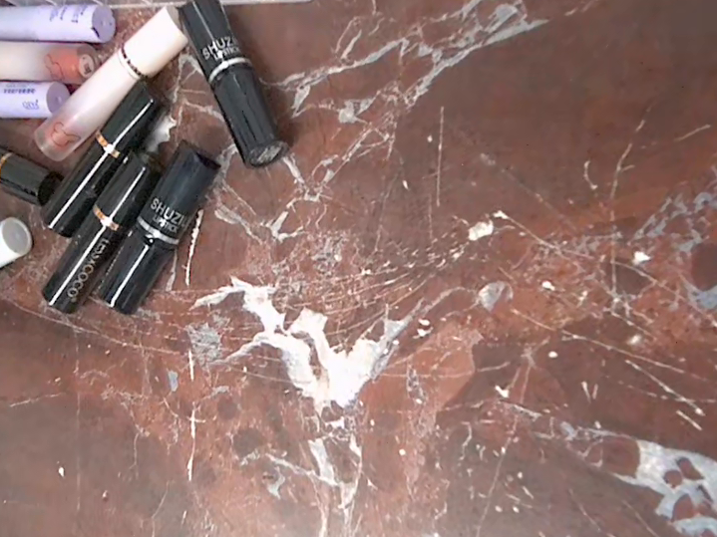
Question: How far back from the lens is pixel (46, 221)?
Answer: 307 millimeters

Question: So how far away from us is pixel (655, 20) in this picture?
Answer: 236 millimeters

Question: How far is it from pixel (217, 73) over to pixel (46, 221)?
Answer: 110 millimeters

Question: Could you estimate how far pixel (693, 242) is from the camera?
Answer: 229 millimeters

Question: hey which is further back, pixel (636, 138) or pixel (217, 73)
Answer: Pixel (217, 73)

